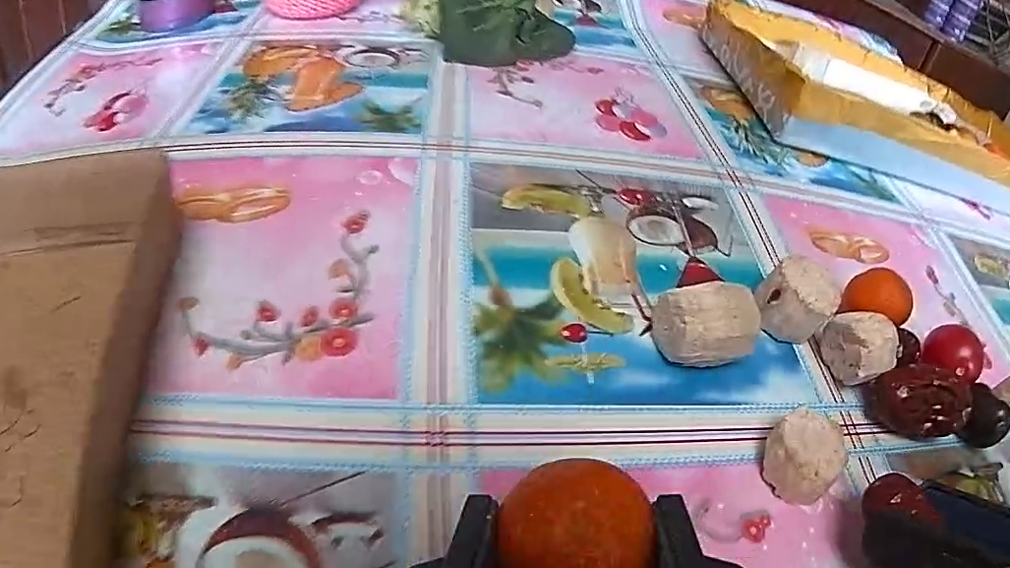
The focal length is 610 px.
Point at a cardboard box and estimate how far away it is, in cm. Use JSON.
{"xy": [980, 159], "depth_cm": 34.6}
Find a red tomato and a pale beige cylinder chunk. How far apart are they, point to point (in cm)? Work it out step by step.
Red tomato: pixel (952, 346), depth ≈ 21.6 cm
Pale beige cylinder chunk: pixel (706, 324), depth ≈ 19.2 cm
Offset in the image plane ≈ 11.4 cm
Depth offset = 21.6 - 19.2 = 2.4 cm
Straight-line distance = √(offset in the image plane² + depth offset²) = √(11.4² + 2.4²) = 11.6 cm
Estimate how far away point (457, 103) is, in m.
0.29
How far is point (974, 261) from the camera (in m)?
0.32
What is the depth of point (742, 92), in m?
0.40
